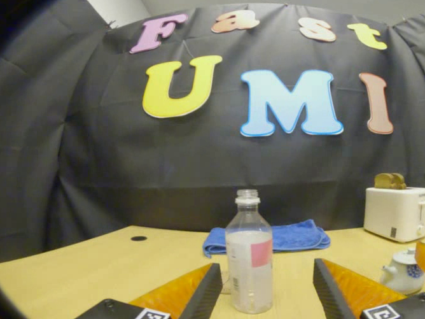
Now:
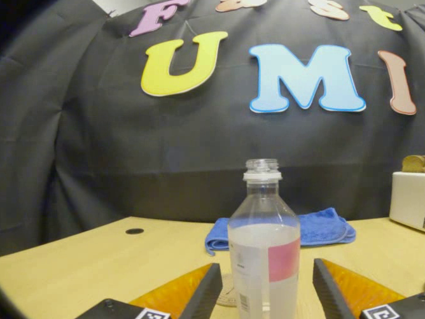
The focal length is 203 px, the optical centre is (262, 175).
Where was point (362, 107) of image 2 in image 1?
[340, 130]
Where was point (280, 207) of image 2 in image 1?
[261, 221]
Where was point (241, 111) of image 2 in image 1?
[233, 134]
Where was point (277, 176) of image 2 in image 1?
[257, 200]
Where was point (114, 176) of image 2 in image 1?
[117, 188]
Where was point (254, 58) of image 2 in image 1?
[245, 84]
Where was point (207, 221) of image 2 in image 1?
[204, 230]
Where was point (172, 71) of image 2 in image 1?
[171, 94]
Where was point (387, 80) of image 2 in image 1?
[366, 102]
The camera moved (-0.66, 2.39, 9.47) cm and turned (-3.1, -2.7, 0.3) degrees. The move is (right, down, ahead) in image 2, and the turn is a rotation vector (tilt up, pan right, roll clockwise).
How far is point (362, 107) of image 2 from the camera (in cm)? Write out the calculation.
In image 1: (340, 130)
Lens distortion: too large to triangulate
Depth ≈ 57.3 cm
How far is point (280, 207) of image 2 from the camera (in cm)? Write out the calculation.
In image 1: (261, 221)
Lens distortion: too large to triangulate
Depth ≈ 15.4 cm
